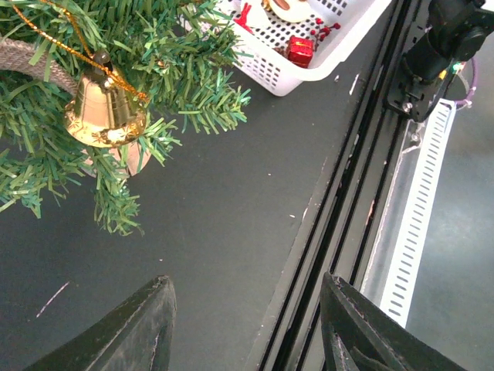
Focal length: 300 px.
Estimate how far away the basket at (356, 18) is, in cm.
38.9
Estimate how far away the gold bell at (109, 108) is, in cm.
13.8
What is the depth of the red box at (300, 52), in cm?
41.1
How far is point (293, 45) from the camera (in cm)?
42.7
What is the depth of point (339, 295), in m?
0.080
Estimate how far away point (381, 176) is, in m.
0.450
